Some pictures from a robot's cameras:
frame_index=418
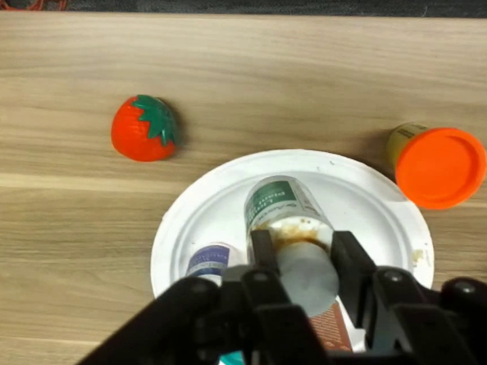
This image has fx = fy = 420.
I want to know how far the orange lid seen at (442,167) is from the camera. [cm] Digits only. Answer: 25.6
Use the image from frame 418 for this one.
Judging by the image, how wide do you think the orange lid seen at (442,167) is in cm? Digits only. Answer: 5.4
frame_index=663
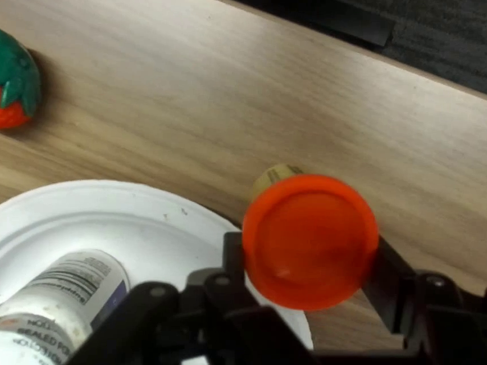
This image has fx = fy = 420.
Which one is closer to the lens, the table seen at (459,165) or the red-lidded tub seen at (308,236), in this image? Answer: red-lidded tub
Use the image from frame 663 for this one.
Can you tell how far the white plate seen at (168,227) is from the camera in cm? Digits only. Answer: 21.4
